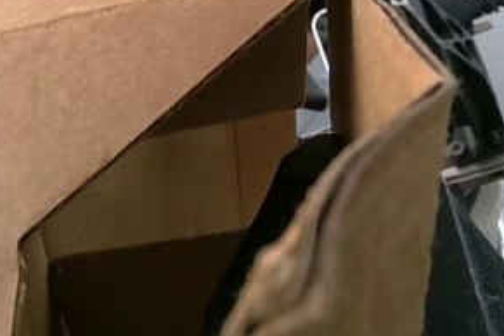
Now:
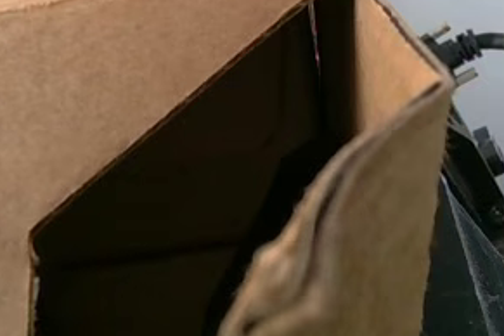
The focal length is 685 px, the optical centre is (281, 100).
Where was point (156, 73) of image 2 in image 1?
moved
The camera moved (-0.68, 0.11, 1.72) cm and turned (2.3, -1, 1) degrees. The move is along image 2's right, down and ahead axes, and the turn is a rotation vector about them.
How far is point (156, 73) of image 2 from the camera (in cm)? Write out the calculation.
Match in image 1: it moved, so can't triangulate
Estimated depth ≈ 5.9 cm
